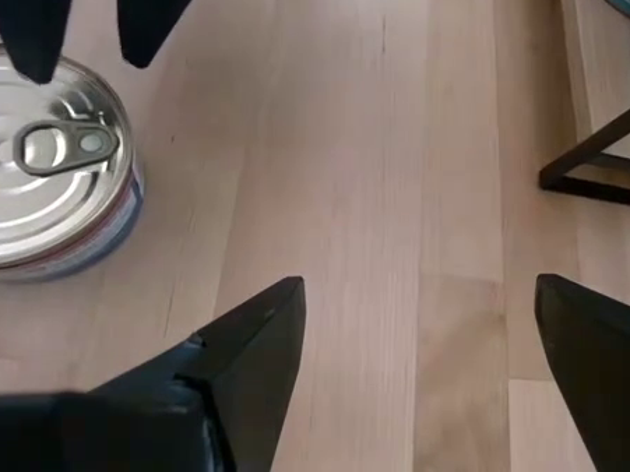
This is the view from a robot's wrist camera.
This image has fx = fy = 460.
Q1. Horizontal alignment with the contested salmon tin located at (35, 204) requires moving which way, left or right?
A1. Left

Q2. Measured only along the gripper's pointing direction, how far away from the fingertips is the contested salmon tin located at (35, 204)?
A2. 0.051 metres

